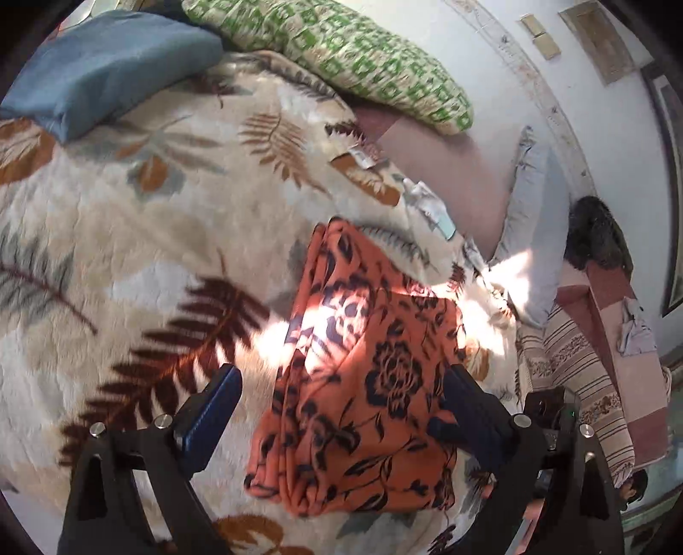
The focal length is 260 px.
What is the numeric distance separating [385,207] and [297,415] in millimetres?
367

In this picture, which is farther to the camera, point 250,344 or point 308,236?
point 308,236

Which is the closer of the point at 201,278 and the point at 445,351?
the point at 201,278

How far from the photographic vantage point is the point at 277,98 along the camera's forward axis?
344mm

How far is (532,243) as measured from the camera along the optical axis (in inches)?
21.35

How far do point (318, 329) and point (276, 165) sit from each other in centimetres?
21.8

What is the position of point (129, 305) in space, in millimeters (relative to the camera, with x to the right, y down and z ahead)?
(-134, 7, 127)

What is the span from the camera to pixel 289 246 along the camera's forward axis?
24.9 centimetres

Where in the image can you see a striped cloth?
[576, 384]

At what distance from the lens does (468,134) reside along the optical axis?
569 mm

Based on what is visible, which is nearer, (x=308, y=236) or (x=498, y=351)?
(x=308, y=236)

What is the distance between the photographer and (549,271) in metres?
0.62

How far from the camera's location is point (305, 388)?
0.16 m

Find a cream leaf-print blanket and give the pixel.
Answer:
(106, 255)

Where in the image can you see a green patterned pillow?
[341,56]

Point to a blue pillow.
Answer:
[106,64]

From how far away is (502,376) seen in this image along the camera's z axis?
512mm

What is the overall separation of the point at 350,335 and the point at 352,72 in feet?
1.54

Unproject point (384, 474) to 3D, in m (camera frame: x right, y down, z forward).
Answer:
(0.033, 0.136, 0.161)

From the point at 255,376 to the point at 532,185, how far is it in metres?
0.81

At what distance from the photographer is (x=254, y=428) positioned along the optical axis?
0.15m
